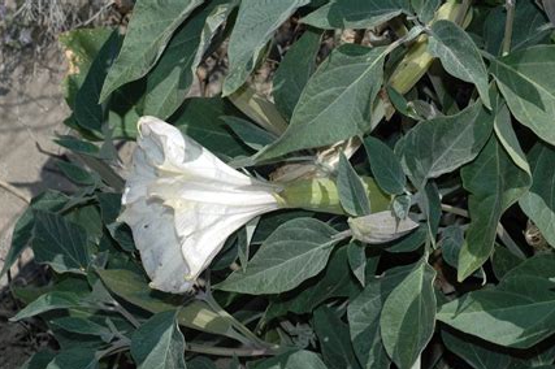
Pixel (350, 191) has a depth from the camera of 1.196 m.
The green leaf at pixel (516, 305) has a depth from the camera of 1.241 m.
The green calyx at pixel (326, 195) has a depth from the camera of 1.244 m.
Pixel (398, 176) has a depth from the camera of 1.200 m.
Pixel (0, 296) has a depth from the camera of 1.587 m.
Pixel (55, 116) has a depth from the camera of 1.649 m.
